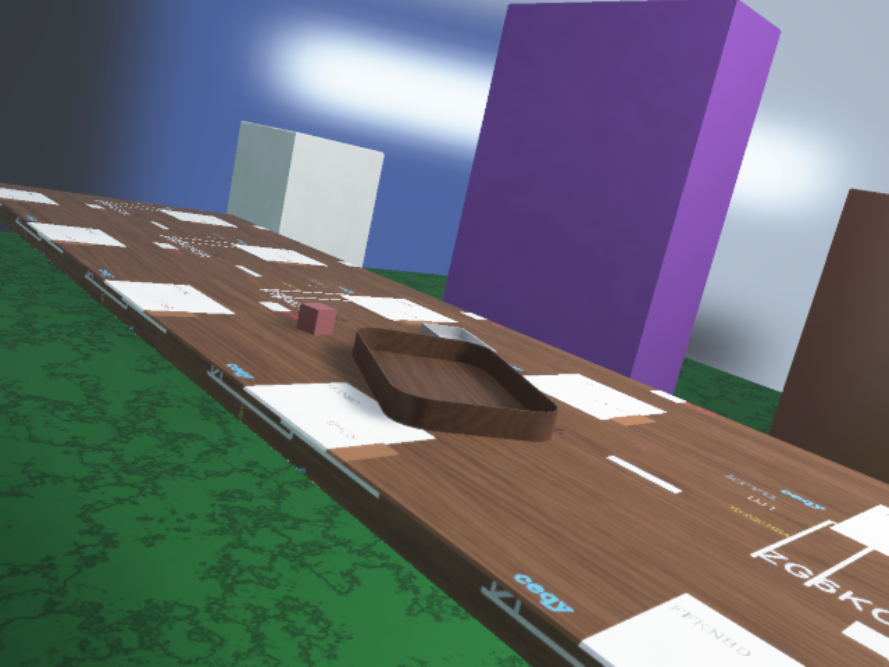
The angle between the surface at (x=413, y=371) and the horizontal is 0°.
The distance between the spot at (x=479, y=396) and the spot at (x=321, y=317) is 0.21 meters.
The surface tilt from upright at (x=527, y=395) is 0°.
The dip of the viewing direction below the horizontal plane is 12°.
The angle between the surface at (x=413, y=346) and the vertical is 0°.
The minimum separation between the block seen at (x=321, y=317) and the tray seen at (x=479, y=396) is 0.06 meters.
